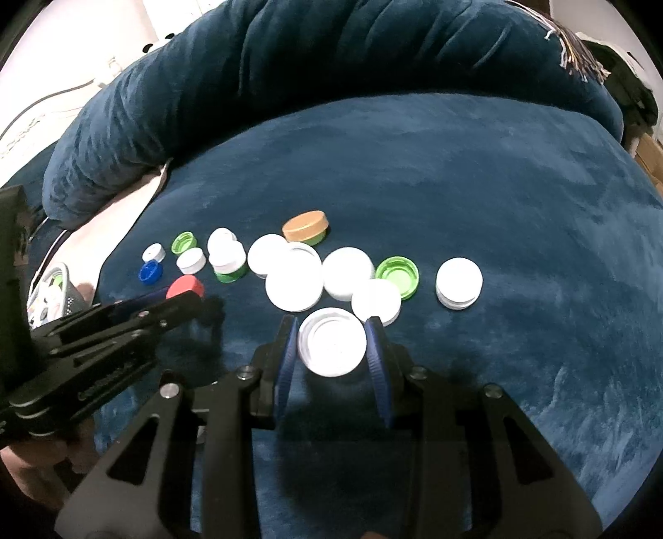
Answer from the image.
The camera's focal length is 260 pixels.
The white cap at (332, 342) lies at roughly 11.5 cm from the camera.
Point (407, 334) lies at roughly 15.2 cm from the camera.
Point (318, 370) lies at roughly 11.0 cm from the camera.
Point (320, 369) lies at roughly 11.0 cm from the camera.
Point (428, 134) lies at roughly 29.2 cm from the camera.
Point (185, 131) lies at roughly 39.7 cm from the camera.
